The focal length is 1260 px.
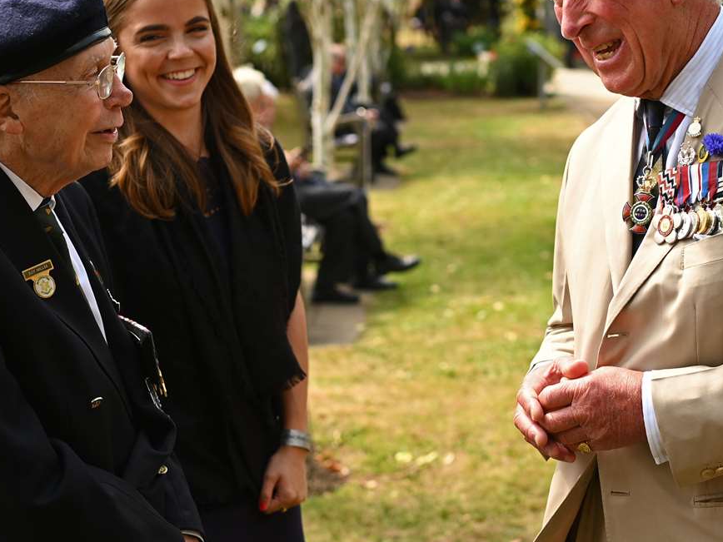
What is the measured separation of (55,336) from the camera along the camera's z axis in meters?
2.20

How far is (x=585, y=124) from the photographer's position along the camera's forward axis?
22.2 m

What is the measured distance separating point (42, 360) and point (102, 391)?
14 cm

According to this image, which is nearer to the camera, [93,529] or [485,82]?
[93,529]

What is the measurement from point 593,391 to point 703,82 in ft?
2.09

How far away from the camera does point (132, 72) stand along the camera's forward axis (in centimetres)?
304

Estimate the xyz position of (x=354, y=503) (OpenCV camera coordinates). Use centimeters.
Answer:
(-3, 106, 575)

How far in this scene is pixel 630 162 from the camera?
104 inches

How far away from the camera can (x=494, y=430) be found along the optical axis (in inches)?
262

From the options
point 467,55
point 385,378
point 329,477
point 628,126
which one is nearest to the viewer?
point 628,126

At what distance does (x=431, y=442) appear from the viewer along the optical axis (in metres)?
6.52

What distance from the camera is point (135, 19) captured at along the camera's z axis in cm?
305

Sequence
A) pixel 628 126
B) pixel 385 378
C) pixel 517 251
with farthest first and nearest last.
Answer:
pixel 517 251 → pixel 385 378 → pixel 628 126

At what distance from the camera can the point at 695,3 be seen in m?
2.50

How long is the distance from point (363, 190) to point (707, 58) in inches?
372

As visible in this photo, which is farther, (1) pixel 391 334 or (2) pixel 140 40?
(1) pixel 391 334

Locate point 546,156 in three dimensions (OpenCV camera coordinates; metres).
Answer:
(2.64, -1.65, 18.37)

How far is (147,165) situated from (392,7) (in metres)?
25.0

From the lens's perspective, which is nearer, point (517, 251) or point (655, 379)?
point (655, 379)

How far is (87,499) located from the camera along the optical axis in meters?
2.16

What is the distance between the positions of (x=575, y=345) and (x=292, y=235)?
2.81 feet

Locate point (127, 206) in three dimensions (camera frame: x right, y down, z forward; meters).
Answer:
(-0.56, -0.16, 2.96)

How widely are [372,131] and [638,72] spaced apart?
1442 centimetres
